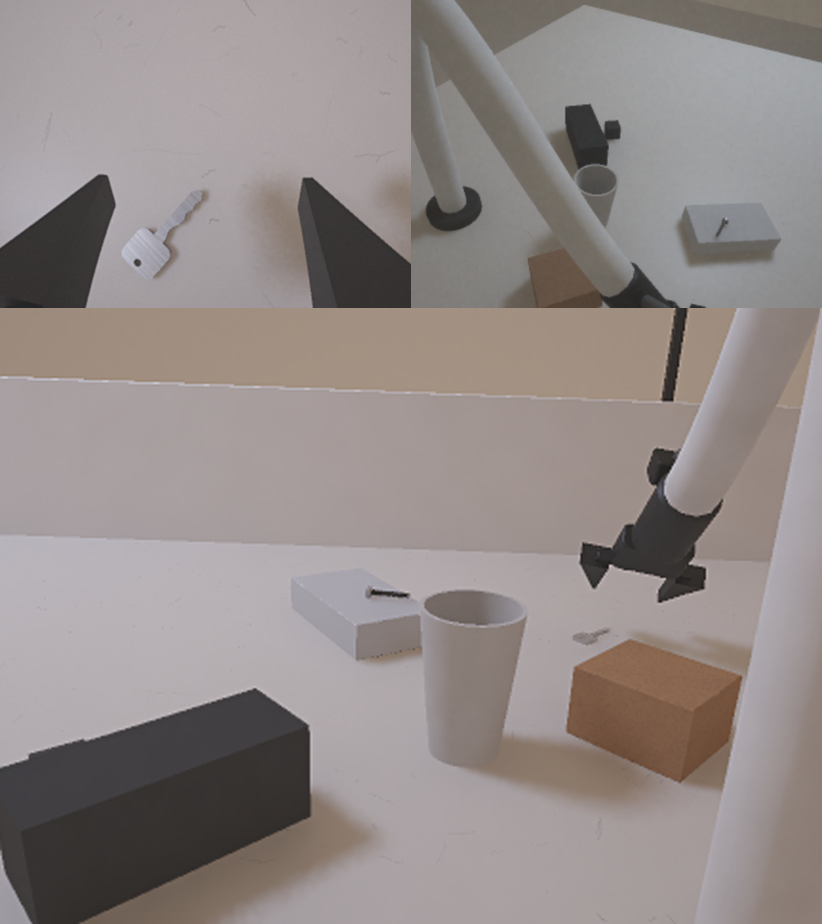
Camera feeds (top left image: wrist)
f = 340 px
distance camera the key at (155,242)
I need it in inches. Around 6.1in.
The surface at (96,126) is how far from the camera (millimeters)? 173mm, roughly.
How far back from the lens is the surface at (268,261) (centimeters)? The camera is 14.5cm from the surface at (268,261).
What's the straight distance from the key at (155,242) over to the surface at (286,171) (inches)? The distance is about 2.7in.
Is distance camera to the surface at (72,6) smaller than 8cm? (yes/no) No.
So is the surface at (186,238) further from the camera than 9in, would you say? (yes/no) No.
